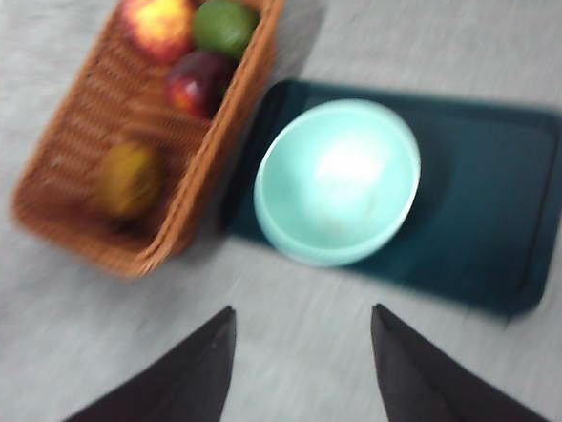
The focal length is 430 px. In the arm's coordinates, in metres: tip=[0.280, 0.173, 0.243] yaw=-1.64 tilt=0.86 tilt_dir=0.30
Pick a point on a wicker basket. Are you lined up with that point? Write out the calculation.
Wicker basket: pixel (214, 141)
Where the gripper would land if lowered vertically: (415, 373)
Offset right in the image ≈ -0.137 m
Offset up in the image ≈ 0.179 m
Image right, in the arm's axes = (cos(yaw), sin(yaw)) = (cos(-1.64), sin(-1.64)) = (-0.069, -0.998)
Image up, in the arm's axes = (-sin(yaw), cos(yaw)) = (0.998, -0.069)
Move = offset right · image right + offset up · image up = -0.137 · (-0.069, -0.998) + 0.179 · (0.998, -0.069) = (0.188, 0.124) m
Goal = tip + move = (0.280, 0.173) + (0.188, 0.124) = (0.468, 0.297) m
Length of the move = √(0.188² + 0.124²) = 0.225 m
Lined up (within 0.02 m)? 0.225 ≥ 0.02, so no
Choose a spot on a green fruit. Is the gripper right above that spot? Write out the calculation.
Green fruit: pixel (224, 24)
Where the gripper would land if lowered vertically: (415, 373)
Offset right in the image ≈ -0.129 m
Offset up in the image ≈ 0.295 m
Image right, in the arm's axes = (cos(yaw), sin(yaw)) = (cos(-1.64), sin(-1.64)) = (-0.069, -0.998)
Image up, in the arm's axes = (-sin(yaw), cos(yaw)) = (0.998, -0.069)
Move = offset right · image right + offset up · image up = -0.129 · (-0.069, -0.998) + 0.295 · (0.998, -0.069) = (0.303, 0.108) m
Goal = tip + move = (0.280, 0.173) + (0.303, 0.108) = (0.583, 0.281) m
Length of the move = √(0.303² + 0.108²) = 0.322 m
Lined up (within 0.02 m)? 0.322 ≥ 0.02, so no
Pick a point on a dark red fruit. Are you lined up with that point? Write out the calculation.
Dark red fruit: pixel (200, 84)
Where the gripper would land if lowered vertically: (415, 373)
Offset right in the image ≈ -0.150 m
Offset up in the image ≈ 0.236 m
Image right, in the arm's axes = (cos(yaw), sin(yaw)) = (cos(-1.64), sin(-1.64)) = (-0.069, -0.998)
Image up, in the arm's axes = (-sin(yaw), cos(yaw)) = (0.998, -0.069)
Move = offset right · image right + offset up · image up = -0.150 · (-0.069, -0.998) + 0.236 · (0.998, -0.069) = (0.246, 0.133) m
Goal = tip + move = (0.280, 0.173) + (0.246, 0.133) = (0.526, 0.306) m
Length of the move = √(0.246² + 0.133²) = 0.280 m
Lined up (within 0.02 m)? 0.280 ≥ 0.02, so no
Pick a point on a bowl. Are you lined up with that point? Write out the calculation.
Bowl: pixel (337, 179)
Where the gripper would land if lowered vertically: (415, 373)
Offset right in the image ≈ -0.047 m
Offset up in the image ≈ 0.153 m
Image right, in the arm's axes = (cos(yaw), sin(yaw)) = (cos(-1.64), sin(-1.64)) = (-0.069, -0.998)
Image up, in the arm's axes = (-sin(yaw), cos(yaw)) = (0.998, -0.069)
Move = offset right · image right + offset up · image up = -0.047 · (-0.069, -0.998) + 0.153 · (0.998, -0.069) = (0.156, 0.036) m
Goal = tip + move = (0.280, 0.173) + (0.156, 0.036) = (0.436, 0.209) m
Length of the move = √(0.156² + 0.036²) = 0.160 m
Lined up (within 0.02 m)? 0.160 ≥ 0.02, so no
